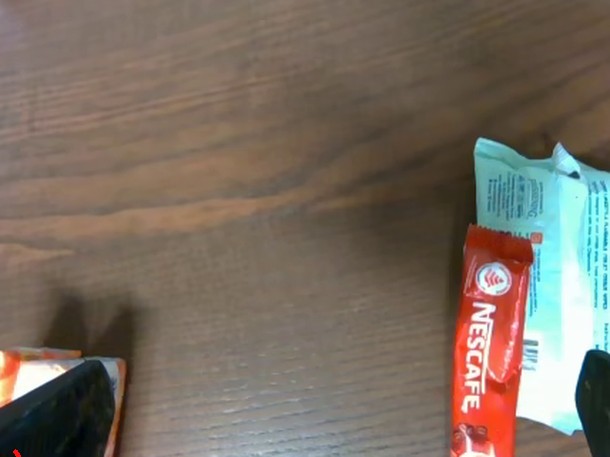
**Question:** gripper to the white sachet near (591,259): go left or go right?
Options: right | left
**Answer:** right

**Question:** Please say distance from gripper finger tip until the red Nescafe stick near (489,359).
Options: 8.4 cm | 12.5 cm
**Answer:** 12.5 cm

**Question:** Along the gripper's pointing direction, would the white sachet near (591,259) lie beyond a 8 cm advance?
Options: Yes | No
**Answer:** Yes

